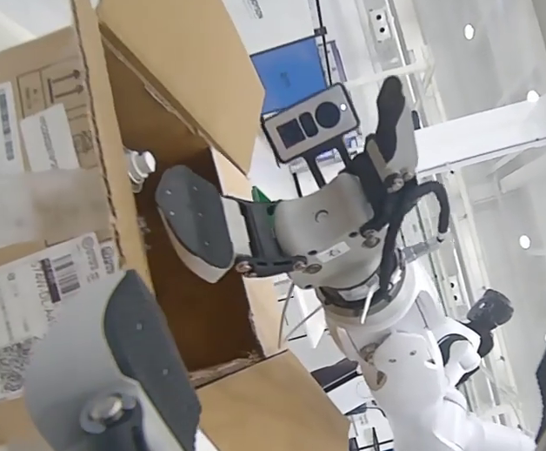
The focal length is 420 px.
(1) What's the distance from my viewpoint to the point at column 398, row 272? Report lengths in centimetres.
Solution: 28.2 centimetres
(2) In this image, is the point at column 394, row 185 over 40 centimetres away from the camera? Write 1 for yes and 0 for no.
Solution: 0
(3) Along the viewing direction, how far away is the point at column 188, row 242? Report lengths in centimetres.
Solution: 20.4 centimetres
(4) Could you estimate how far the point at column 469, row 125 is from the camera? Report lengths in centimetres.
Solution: 498.8 centimetres
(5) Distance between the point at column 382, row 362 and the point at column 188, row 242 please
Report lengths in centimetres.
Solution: 22.4 centimetres
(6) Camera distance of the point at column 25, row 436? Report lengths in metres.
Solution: 0.267 metres
